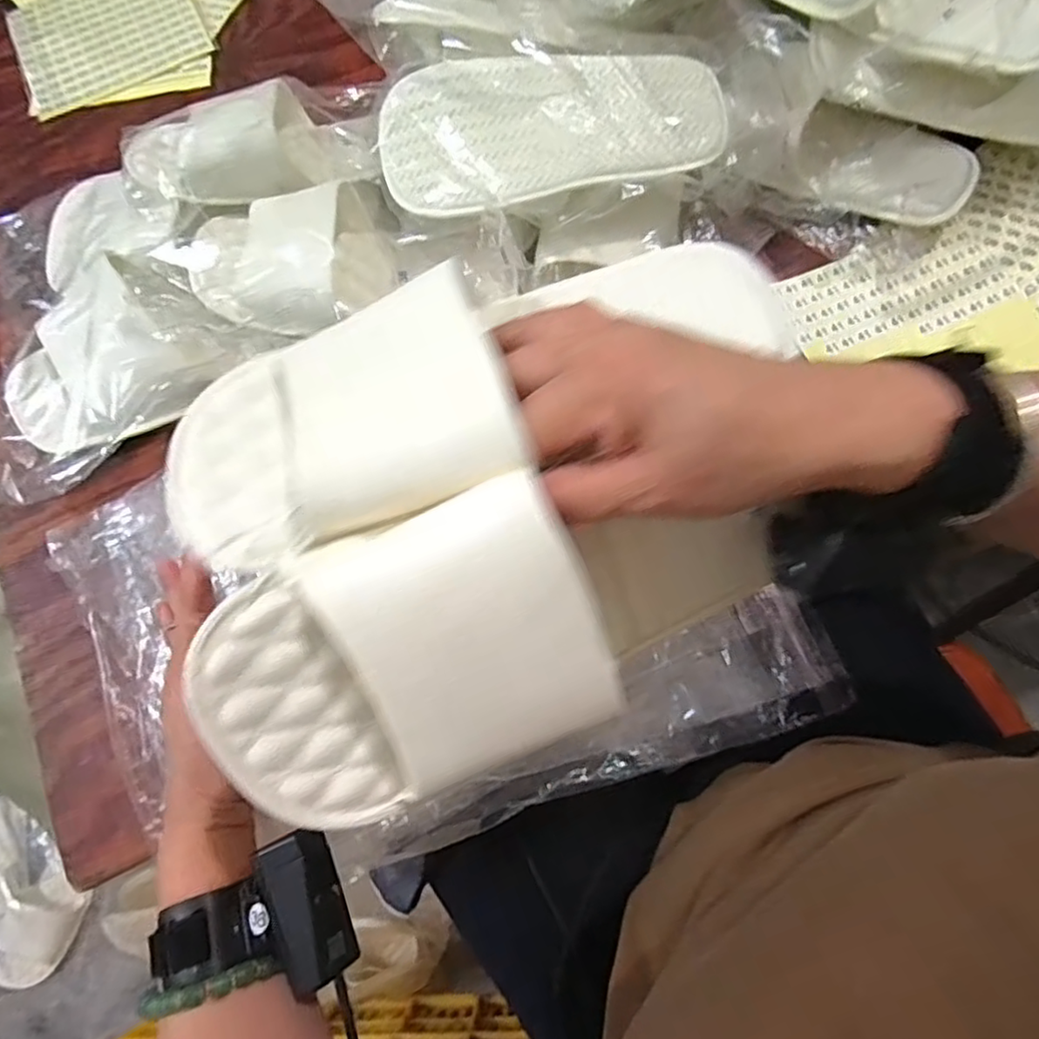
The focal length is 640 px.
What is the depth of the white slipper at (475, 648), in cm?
25.3
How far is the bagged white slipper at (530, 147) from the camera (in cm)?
42.2
